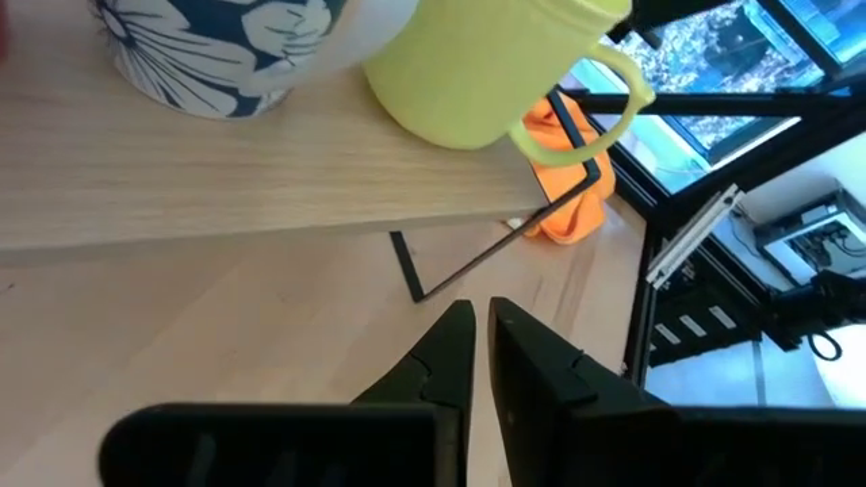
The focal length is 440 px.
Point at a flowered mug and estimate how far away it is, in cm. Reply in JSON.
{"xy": [211, 54], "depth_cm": 12.3}
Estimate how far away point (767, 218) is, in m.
2.933
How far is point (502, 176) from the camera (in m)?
0.226
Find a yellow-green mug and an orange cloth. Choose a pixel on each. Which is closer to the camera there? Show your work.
Yellow-green mug: pixel (482, 53), depth: about 16.4 cm
Orange cloth: pixel (575, 221), depth: about 45.9 cm
Compare the depths: 16.4 < 45.9
Closer: yellow-green mug
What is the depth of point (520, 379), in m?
0.074
